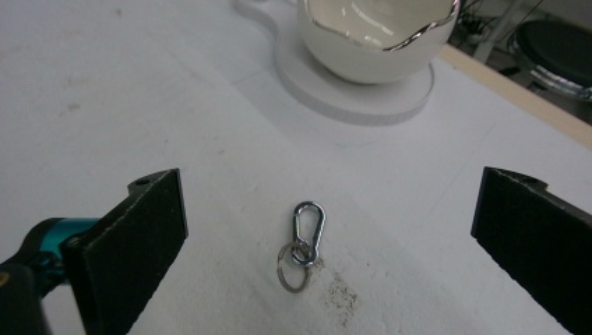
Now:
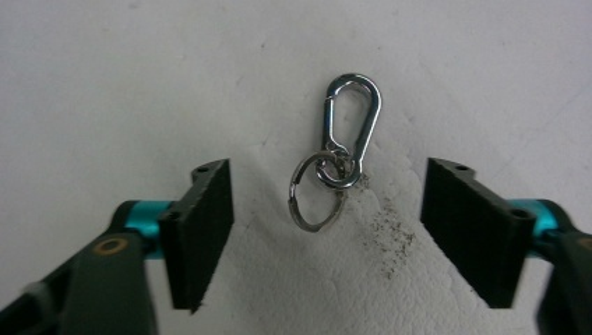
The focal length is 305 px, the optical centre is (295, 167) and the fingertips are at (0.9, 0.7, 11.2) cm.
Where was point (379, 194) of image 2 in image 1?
[331, 270]
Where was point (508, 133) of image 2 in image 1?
[401, 230]
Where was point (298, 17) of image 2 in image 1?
[275, 173]
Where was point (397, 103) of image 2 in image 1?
[335, 217]
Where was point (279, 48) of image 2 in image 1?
[265, 190]
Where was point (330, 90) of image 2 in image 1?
[295, 210]
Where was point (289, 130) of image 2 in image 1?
[273, 235]
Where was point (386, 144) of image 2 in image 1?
[332, 240]
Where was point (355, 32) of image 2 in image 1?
[307, 180]
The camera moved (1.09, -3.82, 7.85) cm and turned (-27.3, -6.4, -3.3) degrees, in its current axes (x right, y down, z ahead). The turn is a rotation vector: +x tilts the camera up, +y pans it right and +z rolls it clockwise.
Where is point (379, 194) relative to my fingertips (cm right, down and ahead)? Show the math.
In image 1: (331, 270)
Lens distortion: small
Corrected for the turn = (331, 270) rotated by (27.3, 6.4, 3.3) degrees = (363, 124)
Parallax in y = 124 − 194 = -70 px
Pixels from centre = 124 − 167 = -43 px
Depth = (focal length × move down − pixels from centre × move ahead) / parallax = (305 × (-3.82) − (-43) × 7.85) / (-70) = (-1165.1 − (-337.55)) / (-70) = -827.55 / (-70) = 11.8 cm
Right of the camera = (x − centre x) × depth / focal length = (379 − 295) × 11.8 / 305 = 3.2 cm
Down from the camera = (y − centre y) × depth / focal length = (194 − 167) × 11.8 / 305 = 1.0 cm
From the fingertips = (right, down, depth) − fingertips = (3.2, 1.0, 11.8) − (0.9, 0.7, 11.2) = (2.3, 0.3, 0.6) cm
Is that point where the fingertips would close? maybe
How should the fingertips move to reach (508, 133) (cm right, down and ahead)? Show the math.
In image 1: (401, 230)
Lens distortion: small
Corrected for the turn = (401, 230) rotated by (27.3, 6.4, 3.3) degrees = (443, 89)
Parallax in x = 443 − 508 = -65 px
Pixels from centre = 443 − 295 = 148 px
Depth = (focal length × move right − pixels from centre × move ahead) / parallax = (305 × 1.09 − 148 × 7.85) / (-65) = (332.45 − 1161.8) / (-65) = -829.35 / (-65) = 12.8 cm
Right of the camera = (x − centre x) × depth / focal length = (508 − 295) × 12.8 / 305 = 8.9 cm
Down from the camera = (y − centre y) × depth / focal length = (133 − 167) × 12.8 / 305 = -1.4 cm
From the fingertips = (right, down, depth) − fingertips = (8.9, -1.4, 12.8) − (0.9, 0.7, 11.2) = (8.0, -2.1, 1.6) cm
Is that point where the fingertips would close? no
